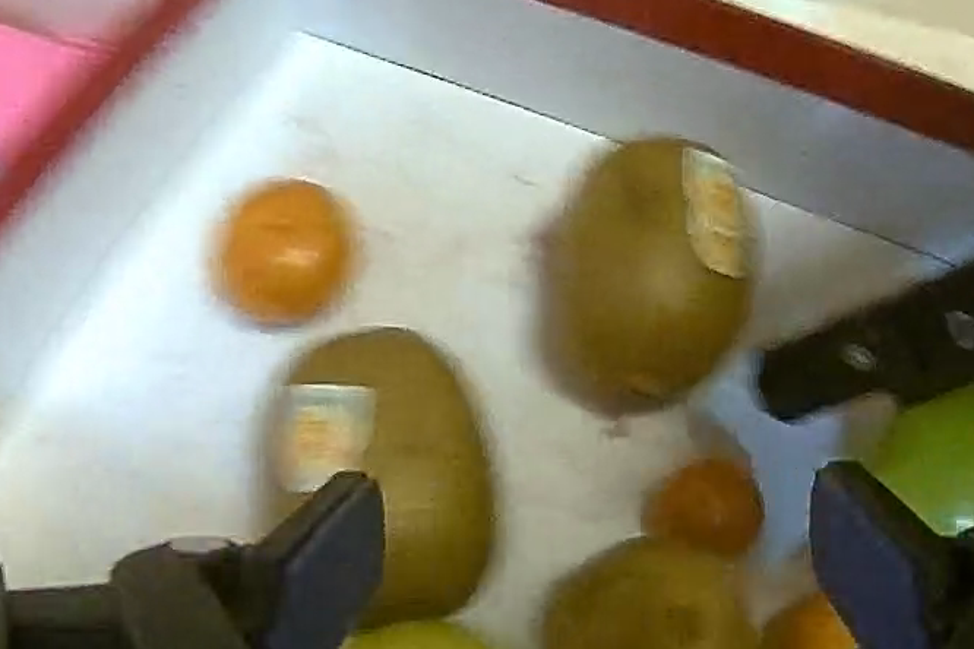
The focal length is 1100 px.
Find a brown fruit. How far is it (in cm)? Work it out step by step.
Pixel: (378, 402)
Opposite edges: (356, 332), (404, 618)
Apparent span = √((404 - 356)² + (618 - 332)²) = 290 px
Physical span ≈ 6.1 cm
Distance from the camera = focal length × physical span / apparent span = 1100 × 6.1 / 290 = 23.1 cm
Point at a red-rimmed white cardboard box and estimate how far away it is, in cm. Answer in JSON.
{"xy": [53, 402], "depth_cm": 26.0}
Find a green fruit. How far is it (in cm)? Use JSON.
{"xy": [963, 455], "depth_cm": 22.1}
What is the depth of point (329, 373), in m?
0.224
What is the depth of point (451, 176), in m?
0.322
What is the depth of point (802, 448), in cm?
27.7
